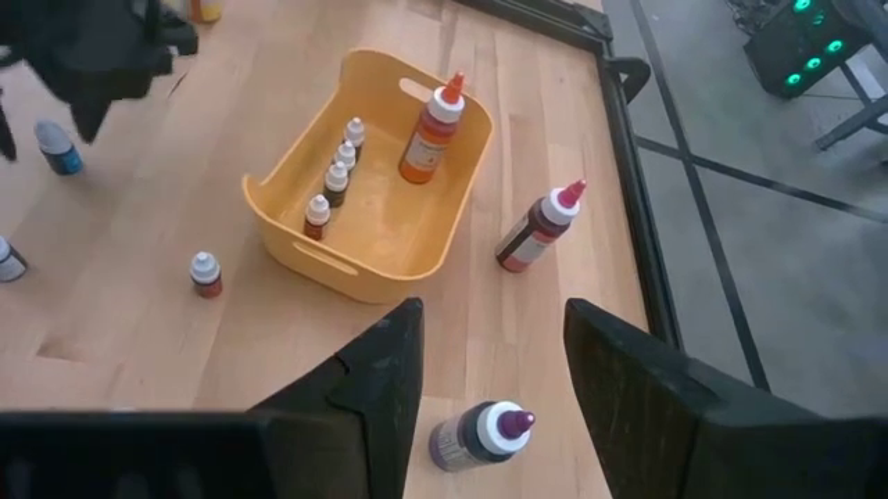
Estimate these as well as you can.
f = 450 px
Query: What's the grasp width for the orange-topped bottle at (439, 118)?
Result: 0.032 metres
